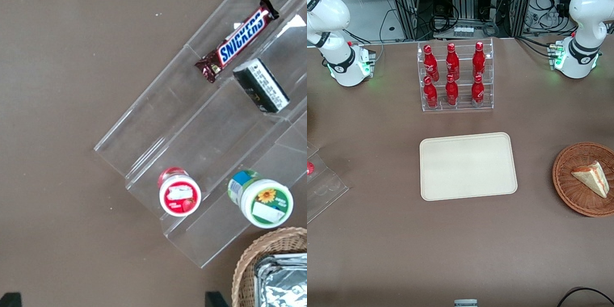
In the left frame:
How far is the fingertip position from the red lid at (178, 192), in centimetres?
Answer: 27 cm
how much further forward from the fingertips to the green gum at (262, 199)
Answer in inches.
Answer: 8 in
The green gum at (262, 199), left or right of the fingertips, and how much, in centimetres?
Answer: 15 cm to the right
